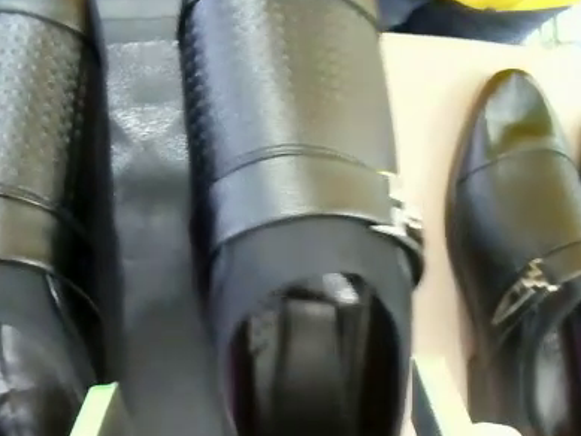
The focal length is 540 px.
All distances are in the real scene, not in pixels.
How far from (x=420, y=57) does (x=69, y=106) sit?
0.881 ft

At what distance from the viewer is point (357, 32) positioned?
18.2 cm

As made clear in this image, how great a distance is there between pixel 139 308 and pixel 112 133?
0.262 ft

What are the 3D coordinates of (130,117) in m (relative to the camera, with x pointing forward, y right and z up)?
(0.228, -0.070, 0.045)

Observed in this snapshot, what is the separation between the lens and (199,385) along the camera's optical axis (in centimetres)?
24.6

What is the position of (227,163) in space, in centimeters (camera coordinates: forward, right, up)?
(16.2, -1.9, 1.6)

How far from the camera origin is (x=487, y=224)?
12.82 inches

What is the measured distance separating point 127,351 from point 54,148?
112 millimetres

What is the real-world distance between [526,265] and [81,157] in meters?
0.25

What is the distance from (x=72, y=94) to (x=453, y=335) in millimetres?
282

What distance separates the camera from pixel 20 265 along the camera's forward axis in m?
0.14

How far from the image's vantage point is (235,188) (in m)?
0.16

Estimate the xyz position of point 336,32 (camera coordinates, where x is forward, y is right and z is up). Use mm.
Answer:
(176, 16, 63)

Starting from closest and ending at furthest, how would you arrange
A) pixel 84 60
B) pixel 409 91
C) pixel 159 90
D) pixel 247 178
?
pixel 247 178 → pixel 84 60 → pixel 159 90 → pixel 409 91

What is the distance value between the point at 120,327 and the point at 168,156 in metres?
0.08

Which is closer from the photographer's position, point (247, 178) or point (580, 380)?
point (247, 178)

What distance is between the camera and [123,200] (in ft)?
0.76

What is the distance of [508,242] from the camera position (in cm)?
31.2

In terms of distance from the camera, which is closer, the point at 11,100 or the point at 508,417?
the point at 11,100

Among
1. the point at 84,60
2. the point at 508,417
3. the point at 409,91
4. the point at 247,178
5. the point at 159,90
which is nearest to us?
the point at 247,178

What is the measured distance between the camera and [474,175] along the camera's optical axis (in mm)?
343

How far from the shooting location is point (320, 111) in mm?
163
